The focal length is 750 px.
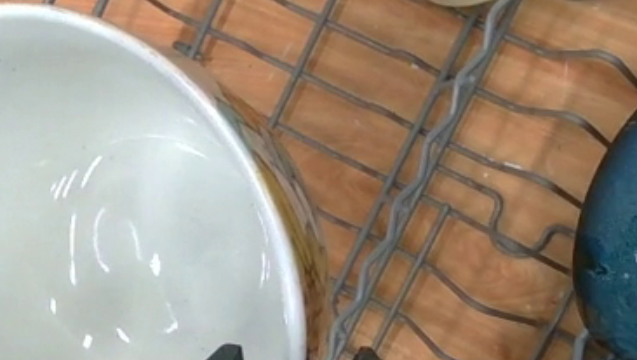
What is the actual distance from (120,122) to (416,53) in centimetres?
23.1

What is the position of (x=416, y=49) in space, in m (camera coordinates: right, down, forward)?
(0.049, -0.064, 0.383)

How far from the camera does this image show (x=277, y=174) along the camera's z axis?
0.452 feet

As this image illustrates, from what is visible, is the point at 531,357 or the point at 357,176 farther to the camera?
the point at 357,176

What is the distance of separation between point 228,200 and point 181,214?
0.048 ft

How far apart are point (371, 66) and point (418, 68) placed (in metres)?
0.024

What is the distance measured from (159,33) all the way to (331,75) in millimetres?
102

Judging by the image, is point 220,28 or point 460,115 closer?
point 460,115

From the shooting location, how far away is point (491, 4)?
0.372 metres

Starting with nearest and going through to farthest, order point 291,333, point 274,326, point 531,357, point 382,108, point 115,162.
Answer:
1. point 291,333
2. point 274,326
3. point 115,162
4. point 531,357
5. point 382,108

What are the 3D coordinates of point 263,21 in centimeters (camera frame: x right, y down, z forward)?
(-2.9, -8.2, 40.7)

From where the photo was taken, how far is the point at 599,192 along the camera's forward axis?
26.5cm

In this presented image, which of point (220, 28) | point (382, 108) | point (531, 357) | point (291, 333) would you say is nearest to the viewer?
point (291, 333)

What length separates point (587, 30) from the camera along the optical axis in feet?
1.187

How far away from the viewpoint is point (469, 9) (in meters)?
0.376

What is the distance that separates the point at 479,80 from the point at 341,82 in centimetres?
7.0

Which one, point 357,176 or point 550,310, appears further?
point 357,176

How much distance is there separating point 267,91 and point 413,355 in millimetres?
157

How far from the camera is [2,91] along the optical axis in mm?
163

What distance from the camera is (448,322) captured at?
36.6 cm

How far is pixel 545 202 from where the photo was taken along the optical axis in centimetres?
35.9

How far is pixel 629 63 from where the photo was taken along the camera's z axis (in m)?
0.356

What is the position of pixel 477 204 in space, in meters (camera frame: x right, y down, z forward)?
(0.078, 0.012, 0.368)
